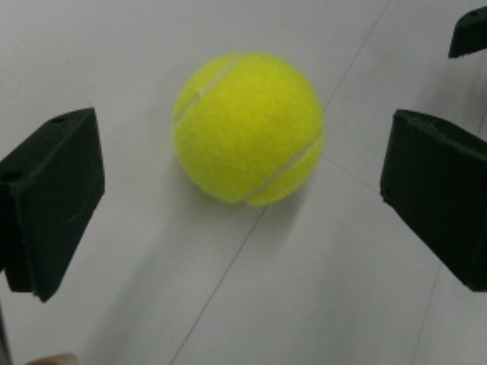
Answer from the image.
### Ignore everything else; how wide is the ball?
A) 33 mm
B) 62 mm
B) 62 mm

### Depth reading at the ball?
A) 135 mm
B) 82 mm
A) 135 mm

